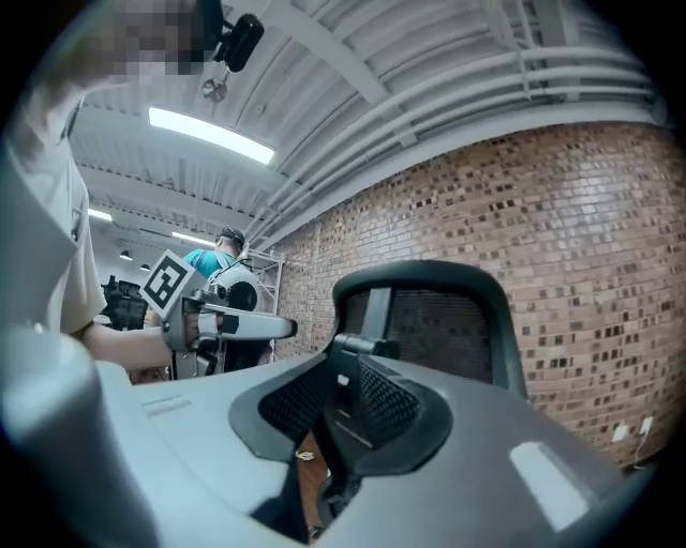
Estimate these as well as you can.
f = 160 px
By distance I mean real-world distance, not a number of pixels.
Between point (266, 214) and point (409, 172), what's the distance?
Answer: The distance is about 2.30 meters.
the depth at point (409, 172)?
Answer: 1.22 meters, roughly.
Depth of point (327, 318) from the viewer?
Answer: Around 1.56 meters.
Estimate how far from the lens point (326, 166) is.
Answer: That's 1.44 meters.
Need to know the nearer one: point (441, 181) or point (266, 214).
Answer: The closer one is point (441, 181).
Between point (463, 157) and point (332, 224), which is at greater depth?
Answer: Point (332, 224) sits farther back.
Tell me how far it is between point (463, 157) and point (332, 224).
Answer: Estimated: 1.40 meters.
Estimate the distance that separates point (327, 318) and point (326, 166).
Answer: They're about 1.52 meters apart.
